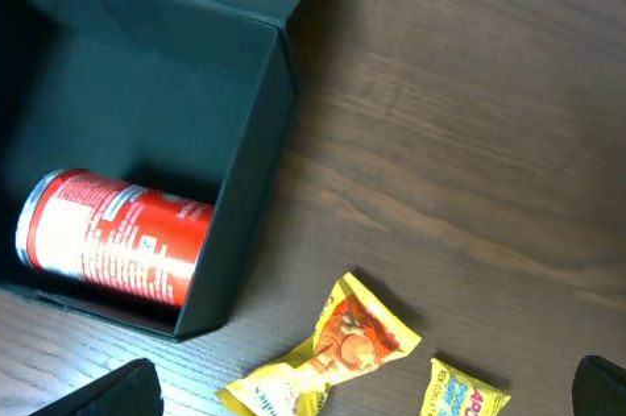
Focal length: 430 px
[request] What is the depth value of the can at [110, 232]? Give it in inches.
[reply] Depth: 9.1 inches.
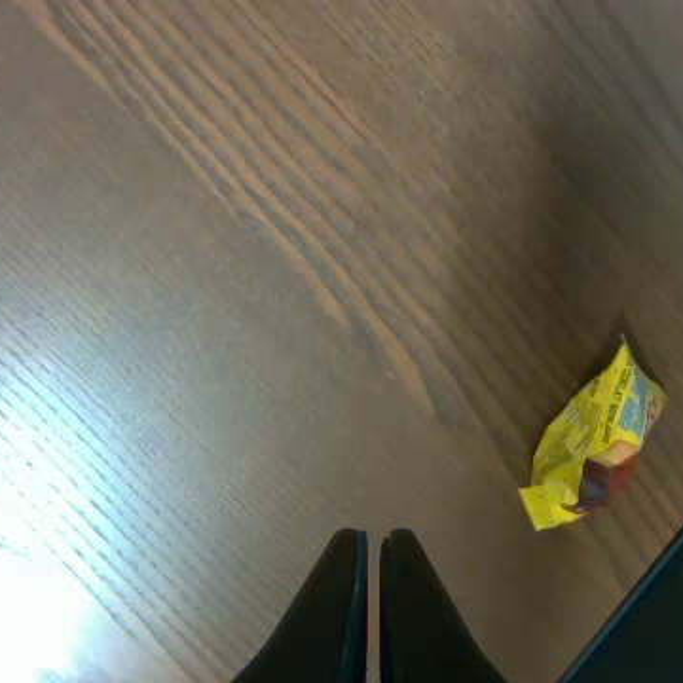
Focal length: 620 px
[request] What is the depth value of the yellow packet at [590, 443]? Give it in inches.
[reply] Depth: 11.9 inches.
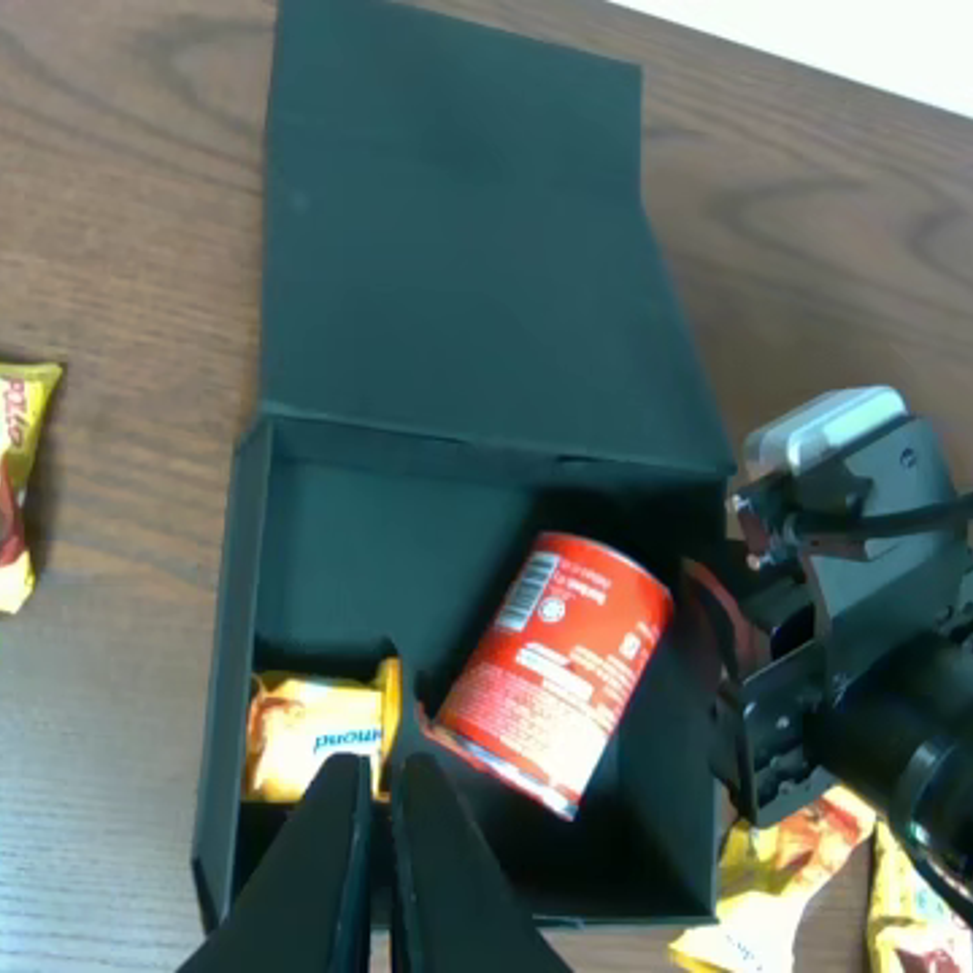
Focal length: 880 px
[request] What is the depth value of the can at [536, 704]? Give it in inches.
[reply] Depth: 13.6 inches.
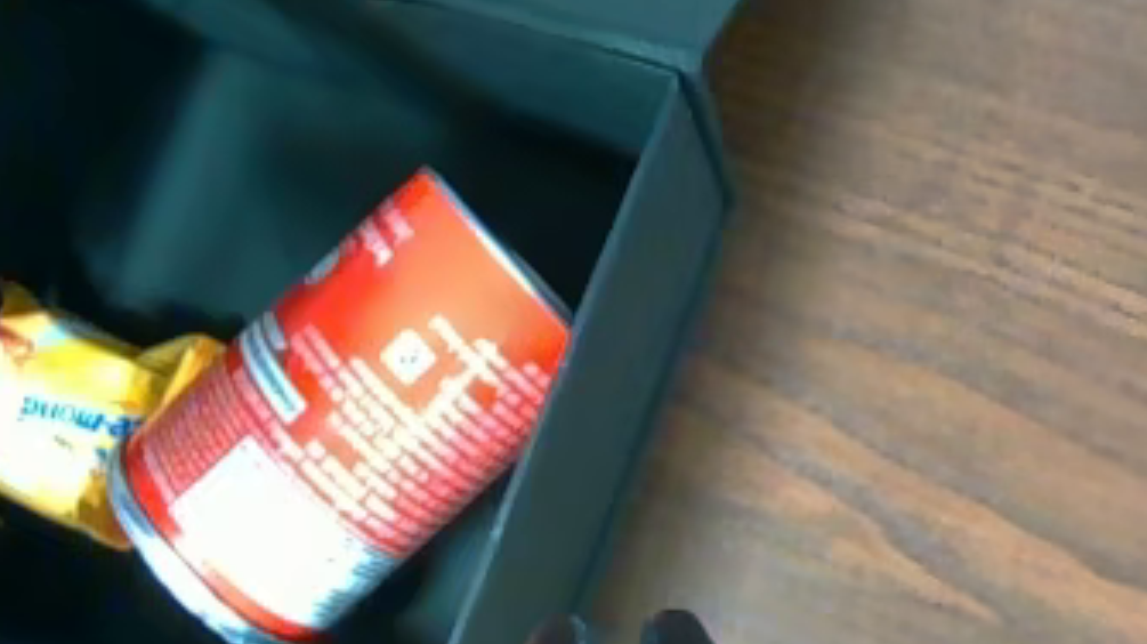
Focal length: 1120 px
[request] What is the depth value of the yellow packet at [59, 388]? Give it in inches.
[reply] Depth: 11.8 inches.
